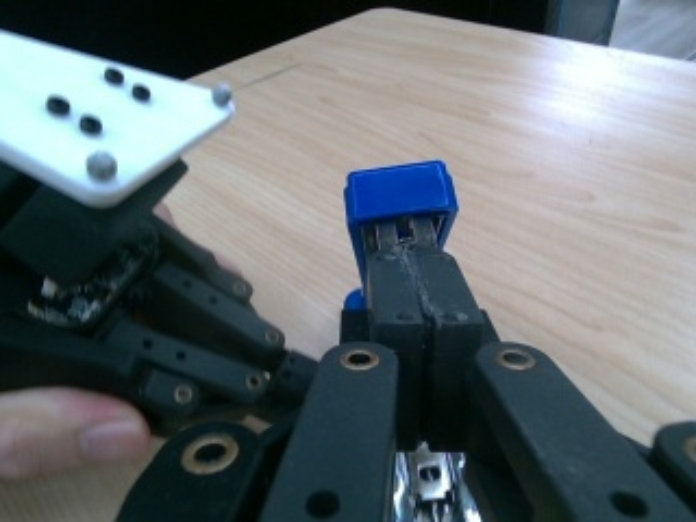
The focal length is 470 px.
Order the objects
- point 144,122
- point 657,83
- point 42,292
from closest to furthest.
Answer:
point 144,122 < point 42,292 < point 657,83

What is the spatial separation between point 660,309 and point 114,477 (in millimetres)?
249

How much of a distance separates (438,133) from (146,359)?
28.9cm

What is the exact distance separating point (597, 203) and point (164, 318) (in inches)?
9.78

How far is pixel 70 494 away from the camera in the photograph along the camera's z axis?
188 millimetres

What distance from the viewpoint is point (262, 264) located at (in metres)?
0.274

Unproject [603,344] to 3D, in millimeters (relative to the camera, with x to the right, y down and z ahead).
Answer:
(114, 37, 205)

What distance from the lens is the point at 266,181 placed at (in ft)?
1.113

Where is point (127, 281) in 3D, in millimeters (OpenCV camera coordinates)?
(-65, 6, 143)

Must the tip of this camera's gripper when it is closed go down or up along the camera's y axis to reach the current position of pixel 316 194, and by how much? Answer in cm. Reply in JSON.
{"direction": "up", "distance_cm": 5.1}

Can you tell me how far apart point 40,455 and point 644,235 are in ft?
0.925

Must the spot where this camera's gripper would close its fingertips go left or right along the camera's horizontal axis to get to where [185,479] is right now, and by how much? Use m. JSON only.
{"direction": "left", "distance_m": 0.032}

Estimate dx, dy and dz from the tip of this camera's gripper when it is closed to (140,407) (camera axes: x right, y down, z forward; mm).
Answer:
(-71, 34, 21)

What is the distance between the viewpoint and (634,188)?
284 mm

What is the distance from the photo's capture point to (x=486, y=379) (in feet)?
0.213

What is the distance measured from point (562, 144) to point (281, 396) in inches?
11.04

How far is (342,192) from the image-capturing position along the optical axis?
1.041ft

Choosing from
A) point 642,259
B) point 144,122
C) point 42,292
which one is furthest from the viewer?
point 642,259

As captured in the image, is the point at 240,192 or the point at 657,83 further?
the point at 657,83

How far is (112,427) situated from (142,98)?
3.32 inches

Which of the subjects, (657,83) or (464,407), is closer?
(464,407)

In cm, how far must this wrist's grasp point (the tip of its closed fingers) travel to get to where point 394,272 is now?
1.8

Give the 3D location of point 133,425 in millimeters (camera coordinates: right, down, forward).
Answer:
(-57, 44, 129)

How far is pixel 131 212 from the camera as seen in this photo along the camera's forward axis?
12.0 centimetres

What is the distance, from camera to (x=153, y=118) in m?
0.112

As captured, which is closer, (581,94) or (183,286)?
(183,286)

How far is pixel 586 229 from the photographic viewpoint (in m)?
0.262
